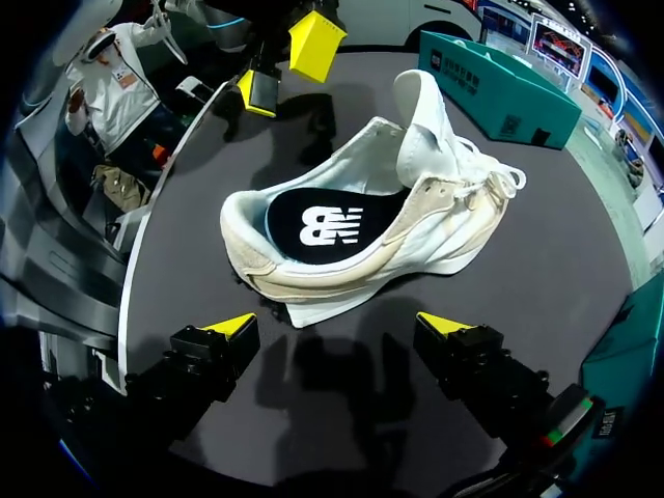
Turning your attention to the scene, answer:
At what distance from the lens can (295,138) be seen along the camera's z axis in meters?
0.322

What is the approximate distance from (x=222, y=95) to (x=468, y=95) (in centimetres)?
67.2

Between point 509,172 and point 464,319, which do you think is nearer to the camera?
point 509,172

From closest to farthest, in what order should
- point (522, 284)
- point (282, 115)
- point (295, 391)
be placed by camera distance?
point (295, 391) → point (522, 284) → point (282, 115)

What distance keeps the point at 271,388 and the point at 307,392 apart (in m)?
0.034

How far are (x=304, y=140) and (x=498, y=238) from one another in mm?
303

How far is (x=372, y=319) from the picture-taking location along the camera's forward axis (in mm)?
183

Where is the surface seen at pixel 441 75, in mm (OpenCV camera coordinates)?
(249, -389, 371)

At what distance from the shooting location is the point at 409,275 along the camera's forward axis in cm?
19.9

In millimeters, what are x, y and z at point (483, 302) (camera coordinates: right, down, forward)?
(146, 63, 176)

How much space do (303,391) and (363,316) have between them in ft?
0.287

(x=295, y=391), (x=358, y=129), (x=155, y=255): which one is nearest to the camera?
(x=295, y=391)

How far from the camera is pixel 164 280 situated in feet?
0.721

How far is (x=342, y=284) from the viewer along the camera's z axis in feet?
0.424

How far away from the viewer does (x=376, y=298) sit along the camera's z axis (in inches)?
7.57

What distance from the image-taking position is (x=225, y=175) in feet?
0.975

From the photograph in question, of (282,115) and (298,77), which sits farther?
(298,77)

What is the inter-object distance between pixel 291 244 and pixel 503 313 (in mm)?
213

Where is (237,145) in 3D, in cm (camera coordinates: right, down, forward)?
(-17.6, -16.4, 33.6)

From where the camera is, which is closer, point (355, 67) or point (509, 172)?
point (509, 172)

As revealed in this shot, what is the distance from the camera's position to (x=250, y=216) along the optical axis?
117 mm

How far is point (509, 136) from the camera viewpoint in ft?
0.920

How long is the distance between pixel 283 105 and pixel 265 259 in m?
0.414
